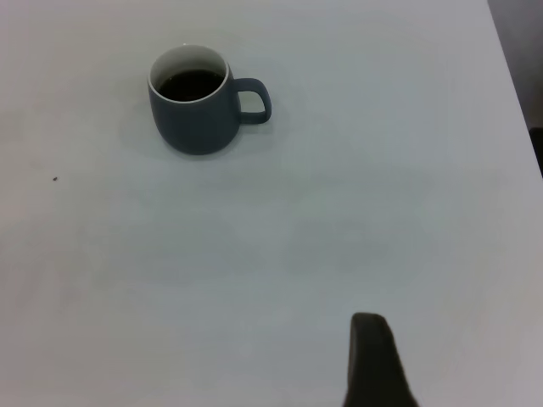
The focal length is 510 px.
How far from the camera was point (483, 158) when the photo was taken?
56.6cm

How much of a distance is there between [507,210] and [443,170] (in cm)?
7.6

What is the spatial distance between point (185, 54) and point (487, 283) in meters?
0.39

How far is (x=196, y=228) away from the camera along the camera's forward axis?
0.52 metres

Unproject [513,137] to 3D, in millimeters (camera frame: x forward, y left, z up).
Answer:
(581, -275, 78)

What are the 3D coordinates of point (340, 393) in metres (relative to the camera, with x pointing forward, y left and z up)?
(0.447, -0.063, -0.160)

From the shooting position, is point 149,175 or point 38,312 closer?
point 38,312

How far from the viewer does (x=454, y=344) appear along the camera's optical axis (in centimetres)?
46.8

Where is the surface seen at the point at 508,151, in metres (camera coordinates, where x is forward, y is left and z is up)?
(0.571, -0.265, 0.062)

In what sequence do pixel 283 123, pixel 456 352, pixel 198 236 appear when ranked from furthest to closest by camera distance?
pixel 283 123
pixel 198 236
pixel 456 352

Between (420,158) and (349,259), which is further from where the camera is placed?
(420,158)

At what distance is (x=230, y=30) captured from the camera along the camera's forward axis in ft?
2.17

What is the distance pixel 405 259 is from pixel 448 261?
4.2cm

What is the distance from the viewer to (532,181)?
1.812 feet

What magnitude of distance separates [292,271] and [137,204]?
17.7cm

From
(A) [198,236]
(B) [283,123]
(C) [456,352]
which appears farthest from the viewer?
(B) [283,123]

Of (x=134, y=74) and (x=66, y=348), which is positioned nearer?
(x=66, y=348)

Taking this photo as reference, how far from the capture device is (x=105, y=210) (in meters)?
0.54

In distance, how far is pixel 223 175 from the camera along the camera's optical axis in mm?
555

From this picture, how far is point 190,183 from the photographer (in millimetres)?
551

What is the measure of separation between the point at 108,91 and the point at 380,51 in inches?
13.18

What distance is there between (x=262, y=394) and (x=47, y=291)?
0.737 feet

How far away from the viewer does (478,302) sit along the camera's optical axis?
0.49 meters
